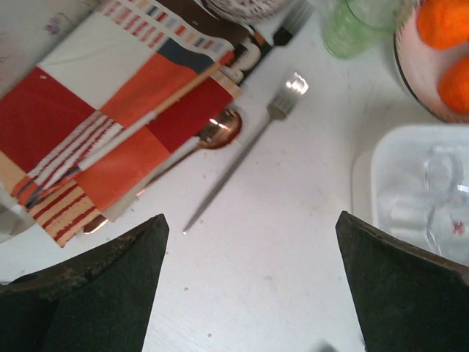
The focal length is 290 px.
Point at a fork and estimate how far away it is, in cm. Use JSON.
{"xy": [294, 88], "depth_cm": 34.8}
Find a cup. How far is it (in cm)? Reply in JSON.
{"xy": [357, 25], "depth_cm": 28.7}
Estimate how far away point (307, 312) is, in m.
0.324
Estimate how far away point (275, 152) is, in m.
0.339
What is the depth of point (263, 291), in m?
0.322
